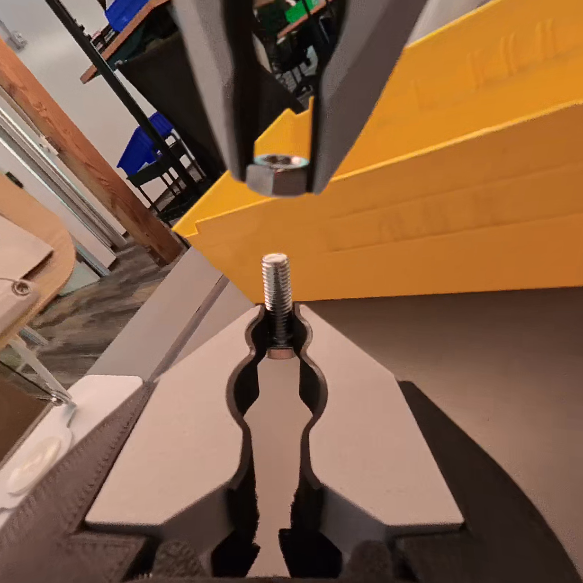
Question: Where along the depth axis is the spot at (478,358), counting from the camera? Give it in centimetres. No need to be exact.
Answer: Maybe 21 centimetres.

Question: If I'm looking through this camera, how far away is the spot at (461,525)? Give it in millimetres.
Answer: 59 millimetres.

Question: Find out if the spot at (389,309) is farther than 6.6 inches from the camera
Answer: Yes.

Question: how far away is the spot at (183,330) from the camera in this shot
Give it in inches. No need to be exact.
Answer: Roughly 17 inches.

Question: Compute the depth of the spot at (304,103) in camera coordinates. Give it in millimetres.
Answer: It's roughly 4931 millimetres from the lens.

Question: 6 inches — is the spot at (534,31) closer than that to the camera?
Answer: No.

